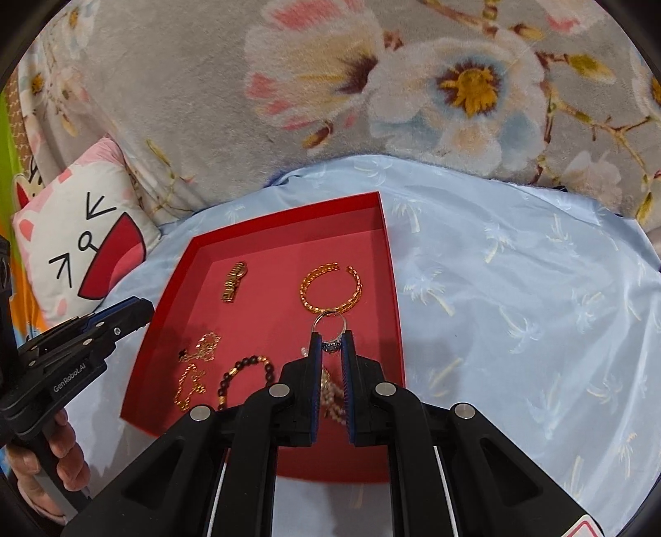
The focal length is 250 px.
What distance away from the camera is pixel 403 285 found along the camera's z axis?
0.236 m

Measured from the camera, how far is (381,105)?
0.235 m

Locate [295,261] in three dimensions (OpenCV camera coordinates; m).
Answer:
(-0.041, -0.018, 0.280)

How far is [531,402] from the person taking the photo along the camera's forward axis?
0.137 metres

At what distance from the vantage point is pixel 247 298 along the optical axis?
26.7cm

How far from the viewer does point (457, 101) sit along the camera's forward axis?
200 millimetres

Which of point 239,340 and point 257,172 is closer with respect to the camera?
point 239,340

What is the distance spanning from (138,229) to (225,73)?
34.7cm

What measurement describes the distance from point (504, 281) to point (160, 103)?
1.640 feet

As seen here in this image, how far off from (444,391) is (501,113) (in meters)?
0.286

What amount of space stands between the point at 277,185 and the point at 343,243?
172 millimetres

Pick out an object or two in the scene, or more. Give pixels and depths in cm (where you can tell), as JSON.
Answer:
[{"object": "blue sheet", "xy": [516, 310], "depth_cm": 18.7}, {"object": "gold cuff bracelet", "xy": [331, 288]}, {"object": "hoop", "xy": [303, 293]}, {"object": "red tray", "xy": [393, 289]}, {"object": "silver ring", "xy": [329, 329]}, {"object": "cartoon pillow", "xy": [79, 248]}]

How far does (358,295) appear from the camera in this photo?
0.225m

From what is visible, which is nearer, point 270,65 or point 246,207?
point 270,65

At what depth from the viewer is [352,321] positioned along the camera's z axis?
0.215m

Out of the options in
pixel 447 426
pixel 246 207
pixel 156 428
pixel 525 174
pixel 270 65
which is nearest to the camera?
pixel 447 426

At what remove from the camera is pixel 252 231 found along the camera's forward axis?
288 mm

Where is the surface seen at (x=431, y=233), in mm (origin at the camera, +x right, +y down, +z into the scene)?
(101, -45, 242)
